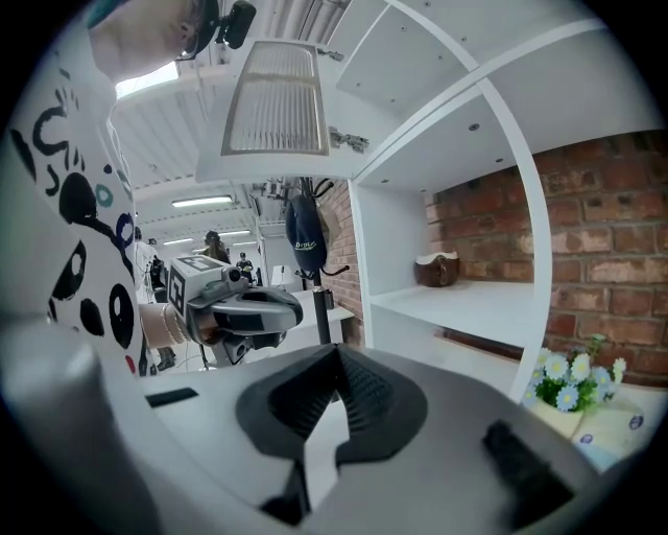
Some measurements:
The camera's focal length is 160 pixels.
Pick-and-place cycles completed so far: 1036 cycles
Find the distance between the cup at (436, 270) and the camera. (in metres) Around 0.287 meters.
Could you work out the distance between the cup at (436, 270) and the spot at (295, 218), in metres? Around 0.473 meters.
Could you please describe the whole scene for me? The camera looks out over a grey and black gripper towards white open shelves in front of a brick wall, with a small brown and white pot on one shelf and blue and white flowers at the lower right. On the left is a person in a white patterned top, with another gripper device close by. Behind them, a dark cap hangs on a stand in a bright room with ceiling lights and other people in the distance.
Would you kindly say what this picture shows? A fisheye view from a gripper shows a white shelving unit against a wall, with flowers, a hanging cap, another gripper device and part of a person nearby.
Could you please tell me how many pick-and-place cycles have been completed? 1036 cycles
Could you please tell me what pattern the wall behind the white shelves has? Reddish brick pattern
